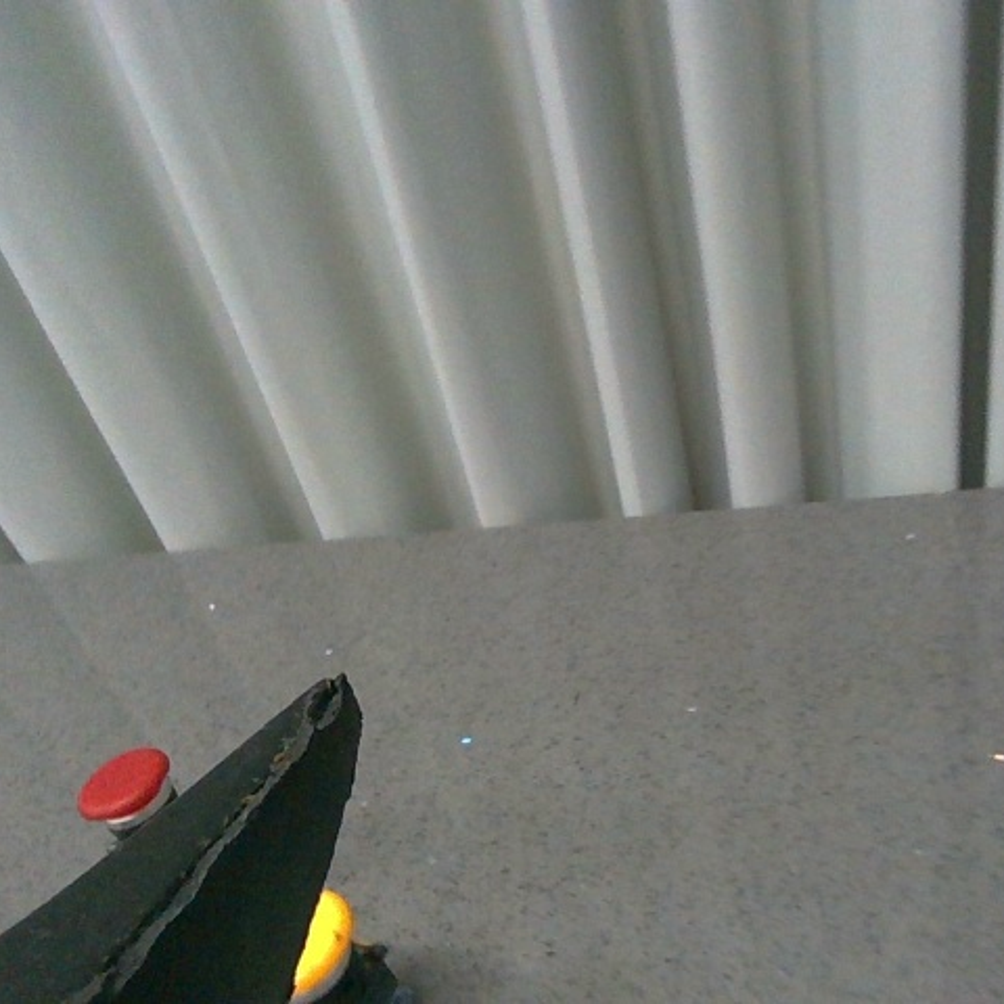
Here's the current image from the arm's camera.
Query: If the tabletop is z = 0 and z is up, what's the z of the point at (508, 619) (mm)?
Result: about 0 mm
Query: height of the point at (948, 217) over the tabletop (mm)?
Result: about 195 mm
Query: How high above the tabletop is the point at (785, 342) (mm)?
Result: about 120 mm
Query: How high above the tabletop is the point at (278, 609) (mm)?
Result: about 0 mm
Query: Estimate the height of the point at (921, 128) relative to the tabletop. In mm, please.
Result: about 247 mm
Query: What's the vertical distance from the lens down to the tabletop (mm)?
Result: about 321 mm
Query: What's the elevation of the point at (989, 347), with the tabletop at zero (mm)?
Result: about 101 mm
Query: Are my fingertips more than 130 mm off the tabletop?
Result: yes
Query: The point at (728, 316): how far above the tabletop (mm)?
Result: about 147 mm
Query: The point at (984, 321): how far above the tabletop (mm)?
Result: about 118 mm
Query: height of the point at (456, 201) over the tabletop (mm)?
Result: about 247 mm
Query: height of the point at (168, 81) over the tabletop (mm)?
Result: about 351 mm
